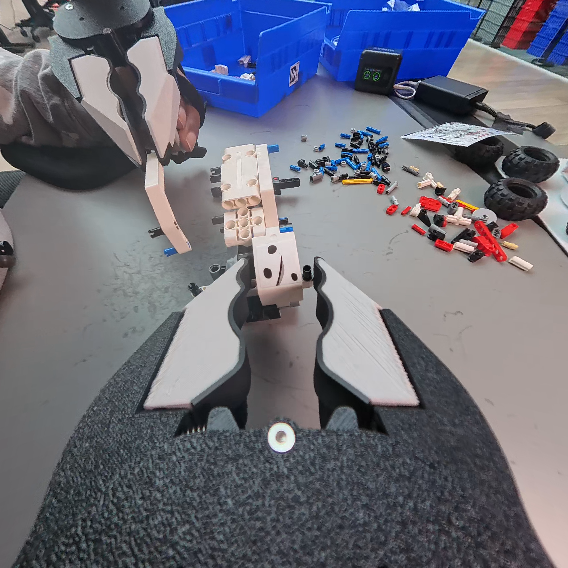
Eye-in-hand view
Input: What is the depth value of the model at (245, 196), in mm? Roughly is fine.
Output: ~138 mm
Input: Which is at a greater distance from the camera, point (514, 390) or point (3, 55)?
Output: point (3, 55)
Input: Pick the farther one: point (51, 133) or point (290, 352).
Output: point (51, 133)
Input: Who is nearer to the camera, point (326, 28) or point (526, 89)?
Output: point (326, 28)
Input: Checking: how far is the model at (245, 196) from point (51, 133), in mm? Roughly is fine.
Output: ~306 mm
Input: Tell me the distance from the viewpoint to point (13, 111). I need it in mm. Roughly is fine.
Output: ~261 mm
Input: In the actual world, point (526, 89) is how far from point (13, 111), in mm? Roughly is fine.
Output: ~4083 mm
